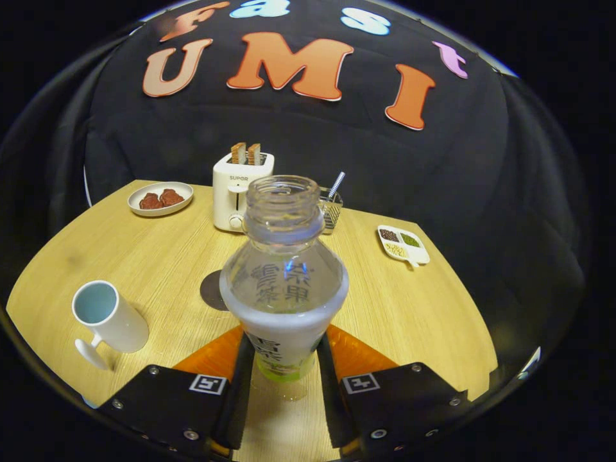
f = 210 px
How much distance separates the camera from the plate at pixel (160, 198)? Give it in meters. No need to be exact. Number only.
0.50
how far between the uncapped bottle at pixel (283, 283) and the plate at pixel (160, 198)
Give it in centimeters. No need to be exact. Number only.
61
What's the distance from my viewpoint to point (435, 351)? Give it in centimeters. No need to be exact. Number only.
26
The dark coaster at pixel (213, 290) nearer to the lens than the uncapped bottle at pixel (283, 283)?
no
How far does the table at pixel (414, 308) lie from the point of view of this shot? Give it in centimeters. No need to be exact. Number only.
36
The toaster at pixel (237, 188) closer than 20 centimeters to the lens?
no
